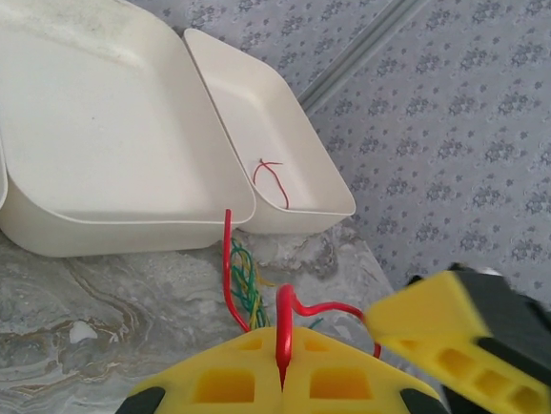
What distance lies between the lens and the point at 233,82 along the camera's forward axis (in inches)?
28.84

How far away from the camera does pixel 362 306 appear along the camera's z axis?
0.622 m

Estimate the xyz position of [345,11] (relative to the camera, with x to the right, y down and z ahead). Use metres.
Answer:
(0.141, -0.392, 0.749)

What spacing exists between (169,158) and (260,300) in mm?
223

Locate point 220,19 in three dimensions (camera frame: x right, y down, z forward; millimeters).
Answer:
(-93, -318, 633)

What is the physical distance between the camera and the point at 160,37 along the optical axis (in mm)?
558

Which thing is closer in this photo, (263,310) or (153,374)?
(153,374)

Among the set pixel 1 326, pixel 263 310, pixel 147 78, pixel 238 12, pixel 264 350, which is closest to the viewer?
pixel 264 350

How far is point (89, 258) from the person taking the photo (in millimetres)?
349

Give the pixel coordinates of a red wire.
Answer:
[286,317]

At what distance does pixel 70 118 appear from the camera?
42.3 cm

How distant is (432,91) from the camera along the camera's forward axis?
0.761 m

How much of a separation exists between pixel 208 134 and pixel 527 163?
0.560m

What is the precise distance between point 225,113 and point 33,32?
302 millimetres

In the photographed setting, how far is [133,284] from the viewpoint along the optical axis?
36.4 cm

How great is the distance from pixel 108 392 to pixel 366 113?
747 mm

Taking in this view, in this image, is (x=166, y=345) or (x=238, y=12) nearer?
(x=166, y=345)

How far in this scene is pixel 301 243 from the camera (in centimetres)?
60.6
